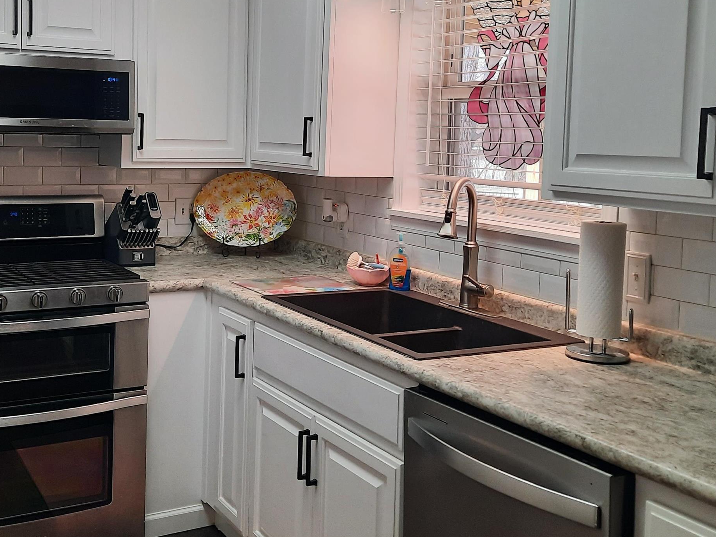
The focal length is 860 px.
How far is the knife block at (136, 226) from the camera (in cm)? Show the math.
Edges: (131, 187), (131, 266)
Real size: about 31.0 cm
Apparent size = 266 - 187 = 79 px
Distance = focal length * real size / apparent size = 860 * 31.0 / 79 = 337.5 cm
